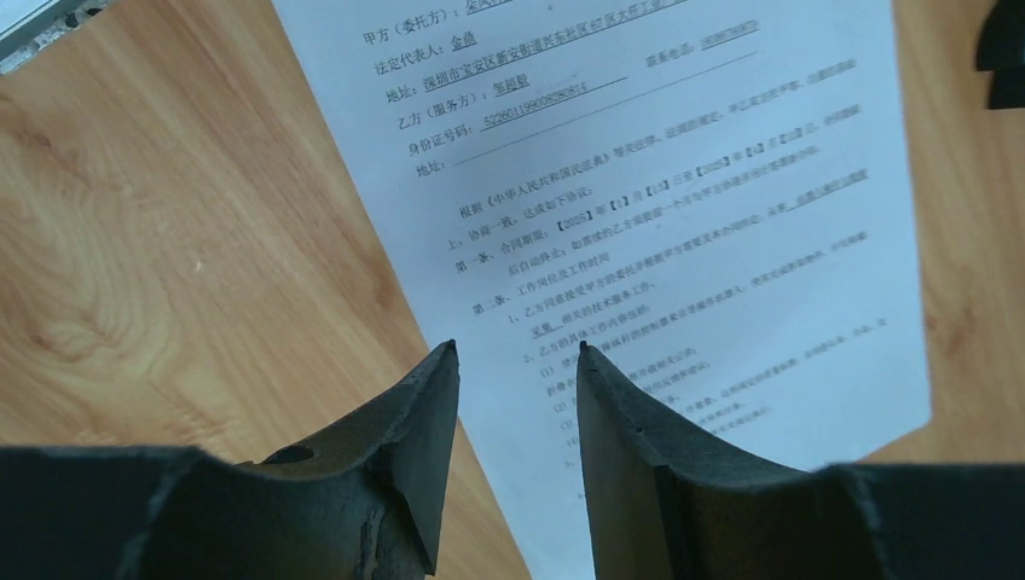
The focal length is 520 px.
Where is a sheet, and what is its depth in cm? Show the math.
Position in the image: (627, 160)
Endpoints: (408, 300), (897, 82)
Apparent size = √((897 - 408)² + (300 - 82)²) = 535 px
Physical size ≈ 21.1 cm
Depth = focal length × physical size / apparent size = 520 × 21.1 / 535 = 20.5 cm
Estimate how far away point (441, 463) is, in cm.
11.6
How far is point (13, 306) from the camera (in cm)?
16.4
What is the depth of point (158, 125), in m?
0.159
